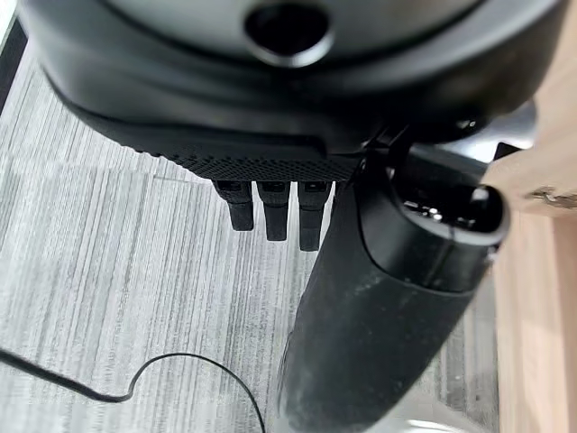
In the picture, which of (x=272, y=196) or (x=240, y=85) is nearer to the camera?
(x=240, y=85)

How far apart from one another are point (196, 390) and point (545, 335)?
66.3 centimetres

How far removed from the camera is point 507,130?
0.174 feet

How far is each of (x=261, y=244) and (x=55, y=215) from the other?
0.385 m

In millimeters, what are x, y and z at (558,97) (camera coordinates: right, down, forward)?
(315, -159, 331)

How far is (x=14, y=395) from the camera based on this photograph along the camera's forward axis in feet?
1.448

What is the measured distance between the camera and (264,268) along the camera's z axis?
0.542 metres

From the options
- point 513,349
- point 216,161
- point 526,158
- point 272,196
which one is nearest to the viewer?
point 216,161

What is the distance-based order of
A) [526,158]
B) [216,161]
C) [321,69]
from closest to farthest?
1. [321,69]
2. [216,161]
3. [526,158]

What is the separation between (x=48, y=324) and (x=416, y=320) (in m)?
0.636

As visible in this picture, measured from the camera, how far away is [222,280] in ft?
1.729

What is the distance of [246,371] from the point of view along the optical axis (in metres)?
0.500

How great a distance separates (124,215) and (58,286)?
0.539 feet

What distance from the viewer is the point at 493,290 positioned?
23.24 inches

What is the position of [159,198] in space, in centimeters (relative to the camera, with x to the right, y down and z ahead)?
(-28.2, -5.7, 54.1)

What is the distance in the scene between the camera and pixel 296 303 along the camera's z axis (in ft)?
1.758

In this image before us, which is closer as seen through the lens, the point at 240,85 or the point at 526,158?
the point at 240,85

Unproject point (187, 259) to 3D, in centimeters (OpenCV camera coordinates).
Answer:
(-21.9, 6.1, 52.6)

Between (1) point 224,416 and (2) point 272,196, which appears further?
(1) point 224,416

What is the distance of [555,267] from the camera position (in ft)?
1.816

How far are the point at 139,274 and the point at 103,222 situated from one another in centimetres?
12.3

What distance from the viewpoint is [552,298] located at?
0.541 metres

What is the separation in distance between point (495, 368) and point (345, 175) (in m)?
0.683
